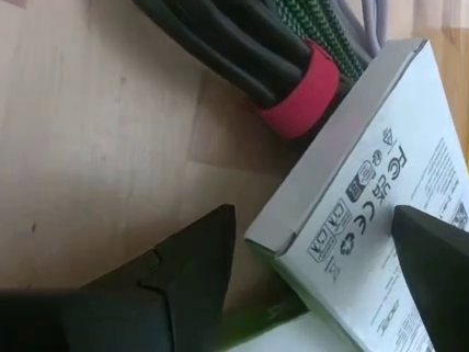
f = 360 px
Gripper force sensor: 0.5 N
Calculate the tool-frame translation, excluding approach, that aligns the gripper with the red strap at (301,101). A rough figure will do.
left: 1 cm, up: 4 cm

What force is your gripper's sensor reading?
My gripper's force sensor reads 0.5 N.

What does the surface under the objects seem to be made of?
Wood

Right or left: which way to slide the gripper toward the spot at (379,209)?
right

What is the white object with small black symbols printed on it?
A box

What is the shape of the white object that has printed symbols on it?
It is a rectangular box with flat sides.

